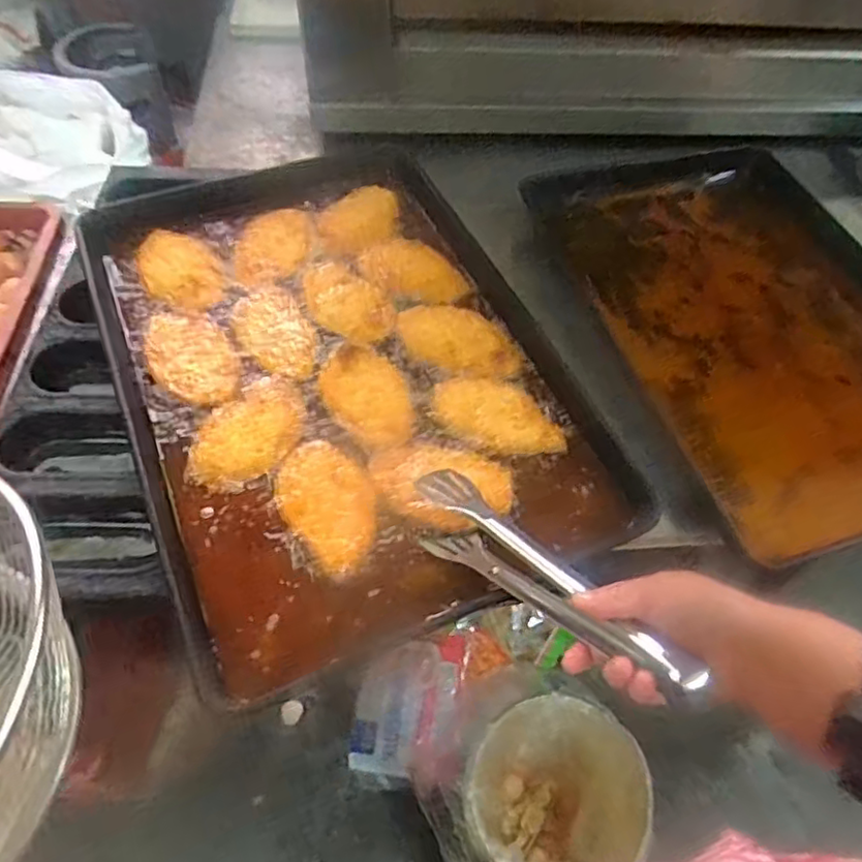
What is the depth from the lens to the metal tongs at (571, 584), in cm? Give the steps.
Opposite edges: (415, 485), (687, 696)
Physical size across the line of sight ≈ 25.2 cm
Apparent size = √((687 - 415)² + (696 - 485)²) = 344 px
Focal length ≈ 670 px
Depth = focal length × physical size / apparent size = 670 × 25.2 / 344 = 49.1 cm
